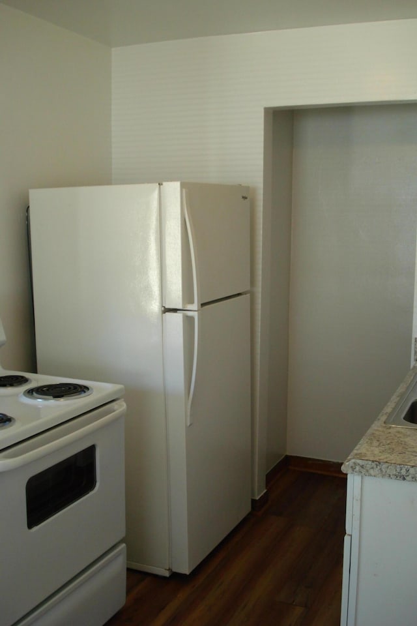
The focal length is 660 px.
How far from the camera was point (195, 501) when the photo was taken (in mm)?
2770

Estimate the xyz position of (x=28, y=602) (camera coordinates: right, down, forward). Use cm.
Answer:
(-54, 86, 196)

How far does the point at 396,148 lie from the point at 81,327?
2.00m

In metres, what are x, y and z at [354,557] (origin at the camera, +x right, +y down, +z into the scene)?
(0.38, 0.64, 1.73)

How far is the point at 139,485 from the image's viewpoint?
9.08ft

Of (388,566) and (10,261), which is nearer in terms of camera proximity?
(388,566)

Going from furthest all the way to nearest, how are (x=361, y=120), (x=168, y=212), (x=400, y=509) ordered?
(x=361, y=120), (x=168, y=212), (x=400, y=509)

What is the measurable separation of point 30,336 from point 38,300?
21 cm

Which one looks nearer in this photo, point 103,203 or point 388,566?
point 388,566

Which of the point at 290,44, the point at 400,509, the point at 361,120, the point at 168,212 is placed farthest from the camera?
the point at 361,120

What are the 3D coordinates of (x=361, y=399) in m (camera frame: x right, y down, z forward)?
(0.89, 0.50, 3.83)

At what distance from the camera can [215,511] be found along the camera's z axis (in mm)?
2967

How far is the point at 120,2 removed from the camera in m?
2.62

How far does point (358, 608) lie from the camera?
175 centimetres

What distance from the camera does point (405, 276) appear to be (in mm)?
3648

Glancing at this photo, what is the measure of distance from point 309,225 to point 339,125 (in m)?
0.58

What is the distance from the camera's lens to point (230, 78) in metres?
3.20

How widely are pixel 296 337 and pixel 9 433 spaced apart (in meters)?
2.36

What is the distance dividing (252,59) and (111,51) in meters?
0.77

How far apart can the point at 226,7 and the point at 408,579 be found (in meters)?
2.23

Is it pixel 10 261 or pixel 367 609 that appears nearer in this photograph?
pixel 367 609

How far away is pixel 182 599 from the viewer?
2.63 meters

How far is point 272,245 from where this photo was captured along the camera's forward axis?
361cm
